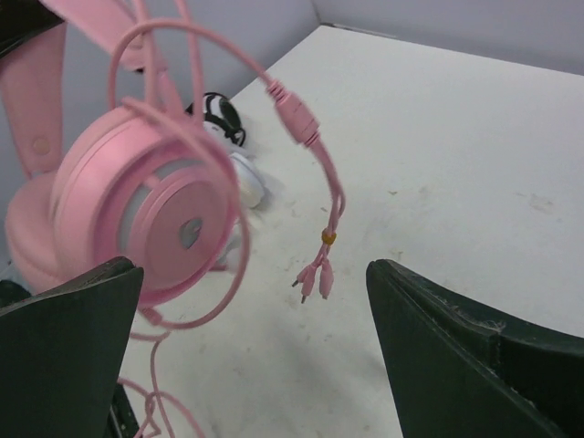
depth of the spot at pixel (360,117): 64.1 centimeters.
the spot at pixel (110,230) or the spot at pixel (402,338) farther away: The spot at pixel (110,230).
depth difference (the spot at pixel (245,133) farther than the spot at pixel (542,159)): 24.4 centimeters.
